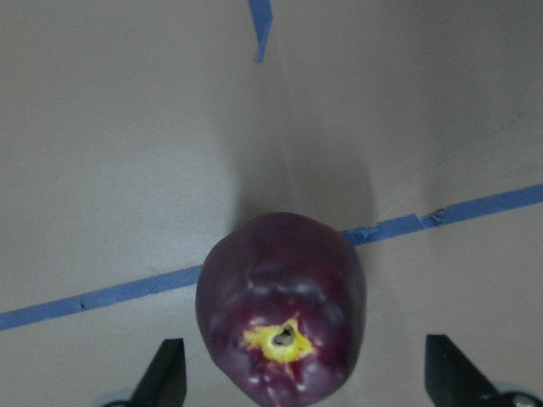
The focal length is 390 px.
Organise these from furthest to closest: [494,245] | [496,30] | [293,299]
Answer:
[494,245], [496,30], [293,299]

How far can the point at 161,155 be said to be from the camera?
0.660 feet

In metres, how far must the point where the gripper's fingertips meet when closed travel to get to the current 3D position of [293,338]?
0.023

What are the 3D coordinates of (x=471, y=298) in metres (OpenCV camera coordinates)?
(0.108, 0.052, 0.215)

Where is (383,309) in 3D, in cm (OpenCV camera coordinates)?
(6.0, 5.9, 21.7)

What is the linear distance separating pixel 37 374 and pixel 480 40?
0.300m

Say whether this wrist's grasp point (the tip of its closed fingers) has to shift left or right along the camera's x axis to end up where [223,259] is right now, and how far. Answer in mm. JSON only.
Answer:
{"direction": "left", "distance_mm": 32}

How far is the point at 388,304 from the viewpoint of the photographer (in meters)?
0.216

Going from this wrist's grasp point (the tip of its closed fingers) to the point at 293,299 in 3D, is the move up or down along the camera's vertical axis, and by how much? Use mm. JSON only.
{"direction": "up", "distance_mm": 23}

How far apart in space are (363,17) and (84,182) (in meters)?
0.161

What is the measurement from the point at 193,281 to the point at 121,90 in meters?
0.106

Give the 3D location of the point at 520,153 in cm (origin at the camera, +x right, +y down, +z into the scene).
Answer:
(12.4, -2.5, 19.7)

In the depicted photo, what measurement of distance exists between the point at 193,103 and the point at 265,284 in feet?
0.333

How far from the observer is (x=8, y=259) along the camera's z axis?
0.215m

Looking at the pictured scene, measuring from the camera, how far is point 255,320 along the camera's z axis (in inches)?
5.49

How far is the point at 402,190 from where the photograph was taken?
0.203 m

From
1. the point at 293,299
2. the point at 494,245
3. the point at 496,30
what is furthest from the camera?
the point at 494,245

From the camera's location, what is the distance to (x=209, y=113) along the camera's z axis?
0.196m

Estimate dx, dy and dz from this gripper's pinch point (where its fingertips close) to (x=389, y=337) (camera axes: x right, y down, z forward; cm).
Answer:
(5.3, 1.8, 6.1)

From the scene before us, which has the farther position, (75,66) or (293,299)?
(75,66)

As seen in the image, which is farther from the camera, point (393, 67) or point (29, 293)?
point (29, 293)

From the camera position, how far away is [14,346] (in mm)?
227

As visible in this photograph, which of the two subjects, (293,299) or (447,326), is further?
(447,326)

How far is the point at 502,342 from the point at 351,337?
128 millimetres

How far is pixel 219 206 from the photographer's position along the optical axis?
0.206 metres

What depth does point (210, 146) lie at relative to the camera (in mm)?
200

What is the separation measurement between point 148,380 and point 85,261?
11.9 cm
